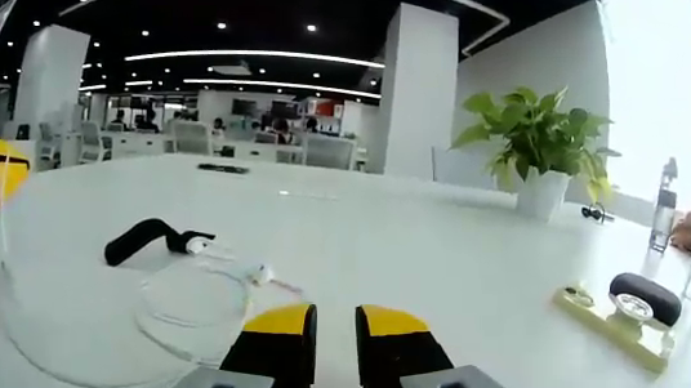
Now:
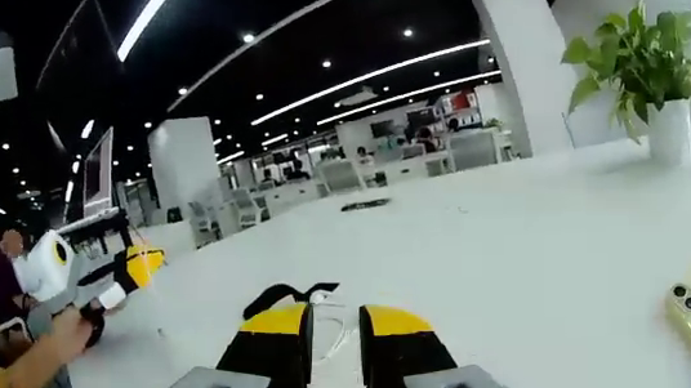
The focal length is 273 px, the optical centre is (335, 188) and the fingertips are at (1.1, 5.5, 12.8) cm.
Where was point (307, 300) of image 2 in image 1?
[185, 246]
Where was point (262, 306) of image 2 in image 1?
[131, 244]
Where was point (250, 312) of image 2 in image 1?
[115, 249]
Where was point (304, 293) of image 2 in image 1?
[181, 236]
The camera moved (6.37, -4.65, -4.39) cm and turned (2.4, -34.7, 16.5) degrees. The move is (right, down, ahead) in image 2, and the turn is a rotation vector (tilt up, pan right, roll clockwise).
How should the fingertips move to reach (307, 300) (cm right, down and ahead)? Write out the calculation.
Match in image 1: (185, 246)
Lens distortion: too large to triangulate
Depth ≈ 28.3 cm
Right of the camera ≈ -3.1 cm
Down from the camera ≈ 12.5 cm
Offset = (right, down, depth) - fingertips = (-3.1, 12.5, 28.3) - (1.1, 5.5, 12.8) = (-4.2, 7.0, 15.5) cm
If I closed now, would that point be between the fingertips? no
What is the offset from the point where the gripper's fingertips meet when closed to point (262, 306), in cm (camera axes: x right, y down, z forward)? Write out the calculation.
Match in image 1: (131, 244)
Lens distortion: too large to triangulate
Depth ≈ 26.9 cm
Right of the camera ≈ -7.9 cm
Down from the camera ≈ 12.8 cm
Offset = (right, down, depth) - fingertips = (-7.9, 12.8, 26.9) - (1.1, 5.5, 12.8) = (-9.0, 7.3, 14.1) cm
If I closed now, would that point be between the fingertips? no
